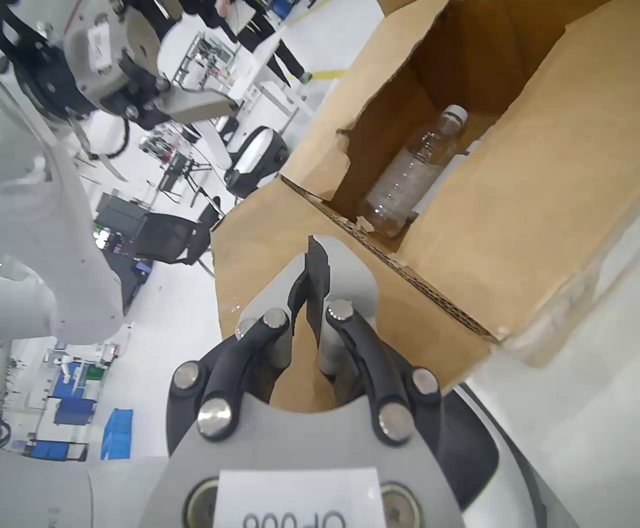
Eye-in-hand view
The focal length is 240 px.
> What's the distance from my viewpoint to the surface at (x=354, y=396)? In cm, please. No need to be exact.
7 centimeters
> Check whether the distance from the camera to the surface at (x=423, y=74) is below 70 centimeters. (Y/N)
Y
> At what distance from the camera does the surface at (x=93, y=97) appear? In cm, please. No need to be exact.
16 centimeters
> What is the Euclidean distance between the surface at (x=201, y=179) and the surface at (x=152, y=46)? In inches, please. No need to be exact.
181 inches
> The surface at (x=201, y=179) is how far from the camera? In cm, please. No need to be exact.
424 centimeters
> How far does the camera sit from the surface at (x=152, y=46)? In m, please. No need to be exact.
0.18 meters
